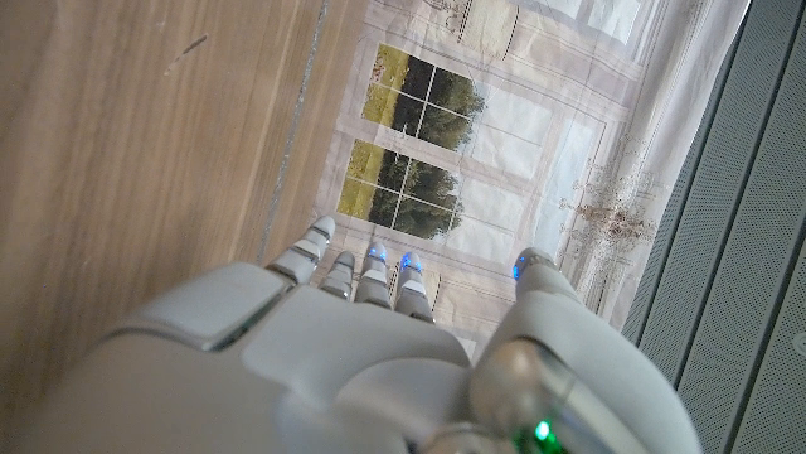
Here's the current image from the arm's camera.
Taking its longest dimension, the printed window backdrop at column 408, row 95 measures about 0.406 metres.
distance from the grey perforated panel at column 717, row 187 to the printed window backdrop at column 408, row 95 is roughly 1.521 metres
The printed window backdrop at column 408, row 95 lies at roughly 0.608 metres from the camera.
